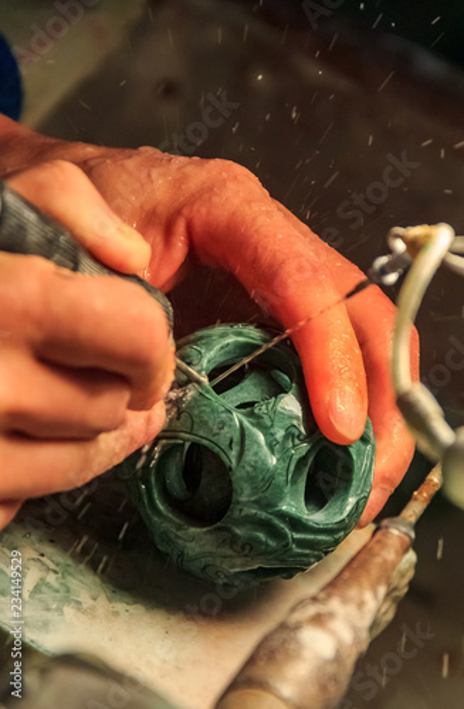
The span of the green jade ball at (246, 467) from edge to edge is 7.5 cm.
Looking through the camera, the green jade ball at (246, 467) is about 32.8 cm away.
